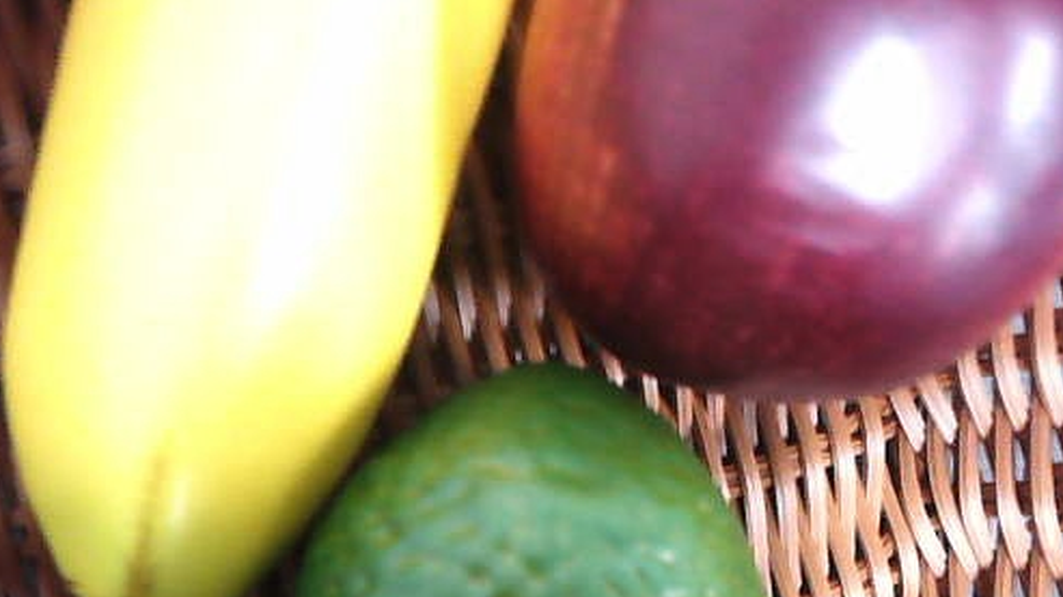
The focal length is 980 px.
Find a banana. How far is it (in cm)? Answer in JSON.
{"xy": [274, 74], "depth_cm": 9.2}
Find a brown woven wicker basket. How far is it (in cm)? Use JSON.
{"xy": [973, 535], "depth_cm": 14.5}
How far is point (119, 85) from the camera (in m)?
0.10
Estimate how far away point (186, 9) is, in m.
0.09
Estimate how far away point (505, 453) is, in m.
0.09
